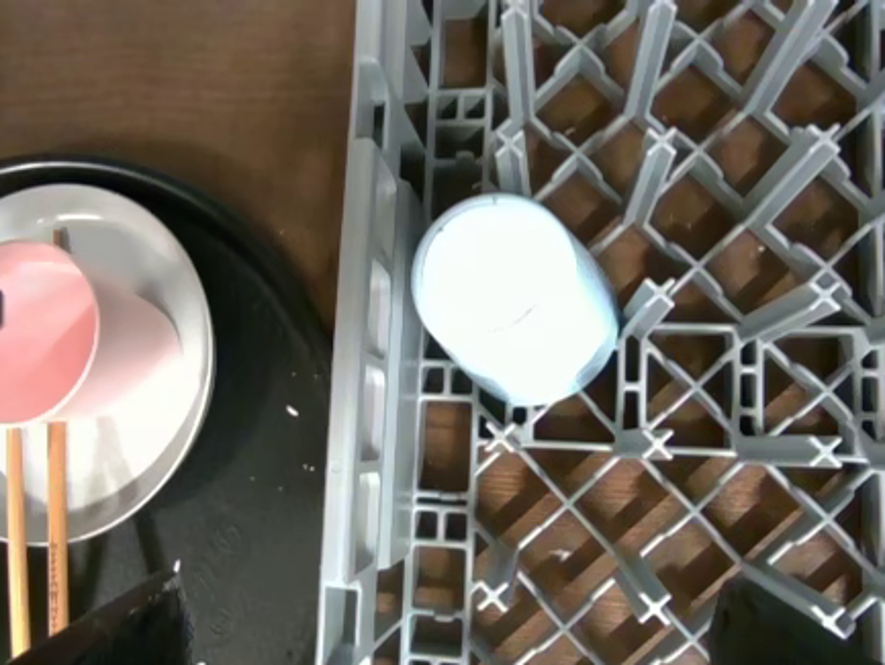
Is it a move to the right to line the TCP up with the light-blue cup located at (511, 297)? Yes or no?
Yes.
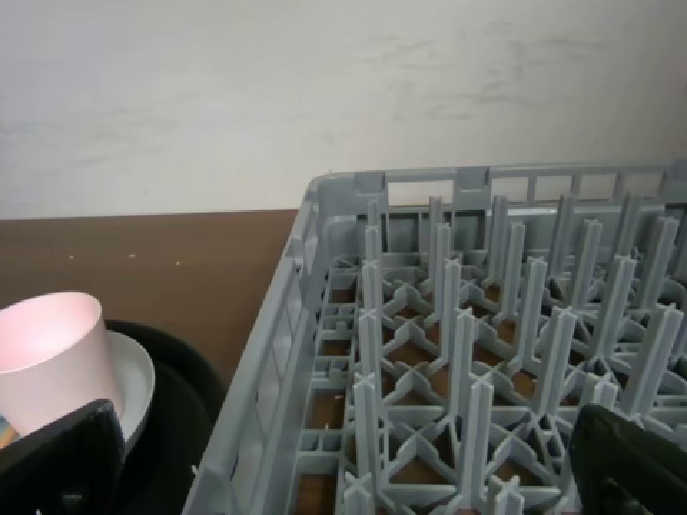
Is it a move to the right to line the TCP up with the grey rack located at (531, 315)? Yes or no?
Yes.
